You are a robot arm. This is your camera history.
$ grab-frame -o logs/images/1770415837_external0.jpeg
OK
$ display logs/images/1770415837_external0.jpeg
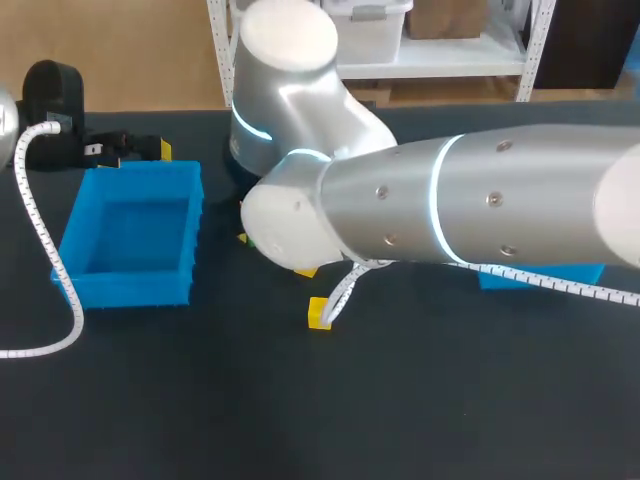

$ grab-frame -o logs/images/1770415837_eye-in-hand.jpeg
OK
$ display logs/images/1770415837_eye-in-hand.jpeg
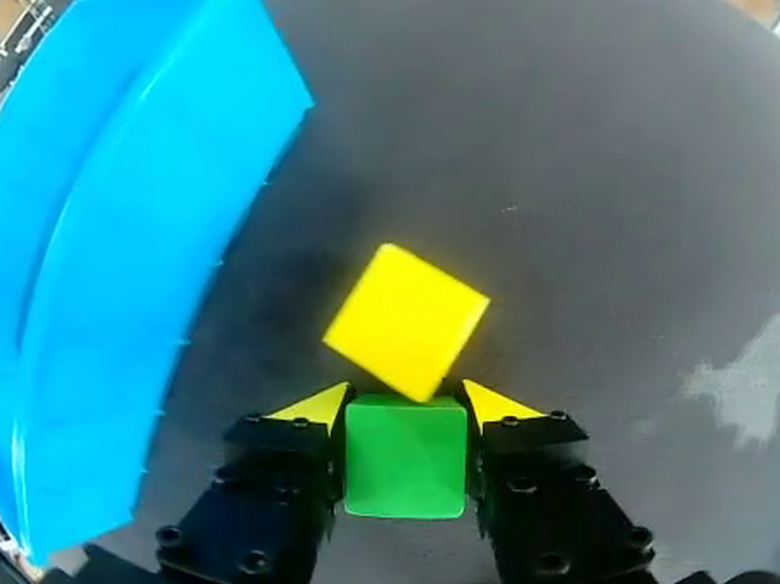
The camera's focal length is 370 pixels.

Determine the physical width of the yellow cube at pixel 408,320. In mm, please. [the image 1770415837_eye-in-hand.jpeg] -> 29 millimetres
